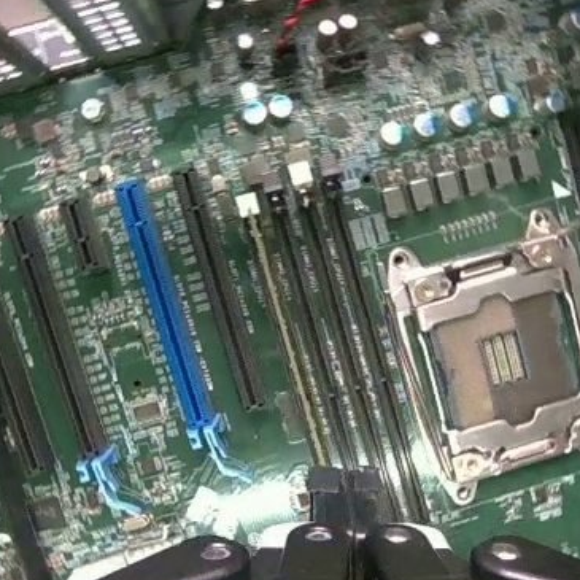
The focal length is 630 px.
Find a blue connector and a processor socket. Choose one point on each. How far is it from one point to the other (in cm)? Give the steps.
Blue connector: at (204, 426), depth ≈ 22.4 cm
Processor socket: at (502, 364), depth ≈ 23.9 cm
Difference across the image ≈ 11.3 cm
Depth difference = 23.9 - 22.4 = 1.5 cm
Straight-line distance = √(difference across the image² + depth difference²) = √(11.3² + 1.5²) = 11.4 cm
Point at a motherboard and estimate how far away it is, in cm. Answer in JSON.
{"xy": [189, 275], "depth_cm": 23.1}
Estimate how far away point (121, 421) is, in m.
0.233
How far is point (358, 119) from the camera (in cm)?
23.0
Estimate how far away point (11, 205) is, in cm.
22.4
